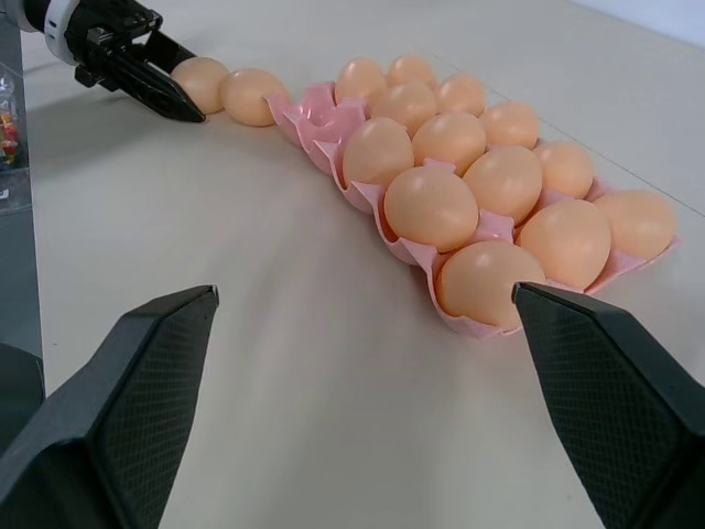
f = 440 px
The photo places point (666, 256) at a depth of twenty-four centimetres.
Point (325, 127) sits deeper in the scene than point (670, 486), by twenty-two centimetres.
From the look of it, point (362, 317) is twenty-two centimetres from the camera.
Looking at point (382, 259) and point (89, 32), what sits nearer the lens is point (382, 259).
